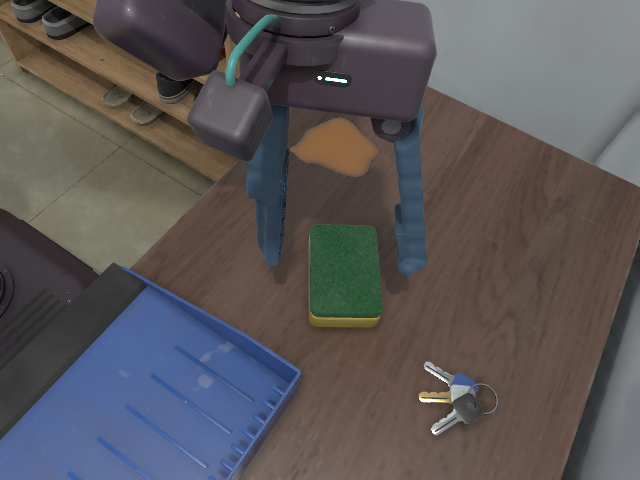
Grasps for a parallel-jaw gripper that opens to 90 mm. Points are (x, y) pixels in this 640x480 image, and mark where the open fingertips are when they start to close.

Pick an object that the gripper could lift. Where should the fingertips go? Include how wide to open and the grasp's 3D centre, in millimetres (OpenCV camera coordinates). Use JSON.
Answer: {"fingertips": [[297, 277], [386, 280]], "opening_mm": 87, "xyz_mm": [21, 37, 469]}

